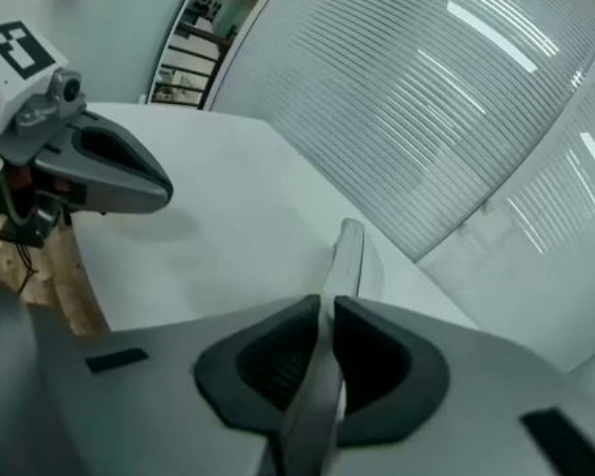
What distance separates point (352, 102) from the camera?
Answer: 0.489 meters
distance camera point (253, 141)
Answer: 0.511 meters
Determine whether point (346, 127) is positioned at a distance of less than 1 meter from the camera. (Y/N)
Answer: Y
